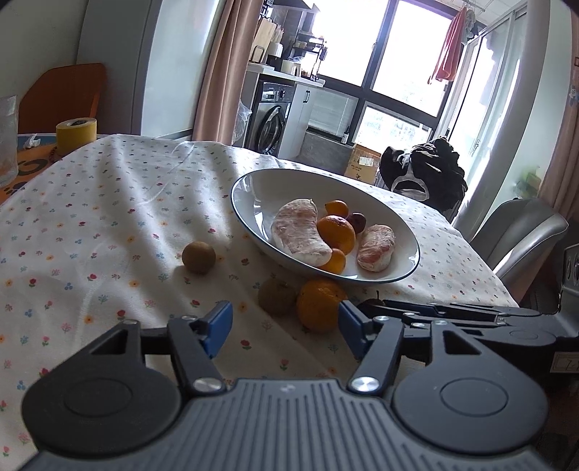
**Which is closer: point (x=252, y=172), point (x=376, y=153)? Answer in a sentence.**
Point (x=252, y=172) is closest.

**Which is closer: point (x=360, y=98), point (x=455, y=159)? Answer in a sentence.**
Point (x=455, y=159) is closest.

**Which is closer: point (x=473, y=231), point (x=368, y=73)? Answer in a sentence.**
Point (x=473, y=231) is closest.

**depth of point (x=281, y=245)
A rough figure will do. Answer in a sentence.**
It's about 24 cm away.

